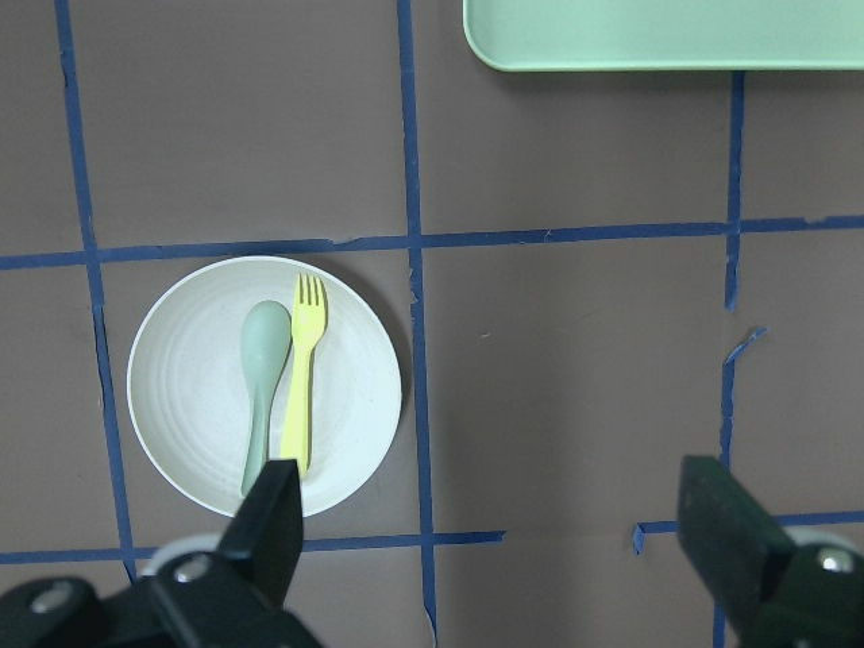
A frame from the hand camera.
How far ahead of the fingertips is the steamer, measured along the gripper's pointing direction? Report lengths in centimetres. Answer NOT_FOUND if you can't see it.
NOT_FOUND
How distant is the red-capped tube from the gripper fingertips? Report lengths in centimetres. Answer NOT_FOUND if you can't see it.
NOT_FOUND
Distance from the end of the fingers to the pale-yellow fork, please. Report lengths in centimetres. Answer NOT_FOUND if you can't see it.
33.3 centimeters.
